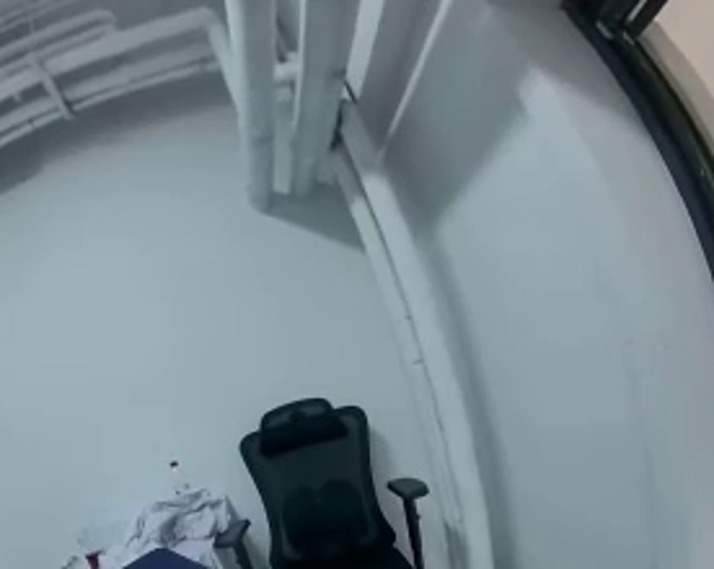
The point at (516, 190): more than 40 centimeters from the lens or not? yes
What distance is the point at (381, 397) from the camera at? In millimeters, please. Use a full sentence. The distance from the camera to the point at (381, 397) is 1643 millimeters.
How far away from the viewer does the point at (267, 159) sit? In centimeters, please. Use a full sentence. Measured from the camera, the point at (267, 159) is 148 centimeters away.
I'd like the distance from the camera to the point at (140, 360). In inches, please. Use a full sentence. The camera sees the point at (140, 360) at a depth of 56 inches.
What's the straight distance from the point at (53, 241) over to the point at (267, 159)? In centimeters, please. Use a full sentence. As the crow flies, the point at (53, 241) to the point at (267, 159) is 109 centimeters.
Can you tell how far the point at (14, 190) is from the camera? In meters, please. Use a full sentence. The range from the camera to the point at (14, 190) is 1.53 meters.
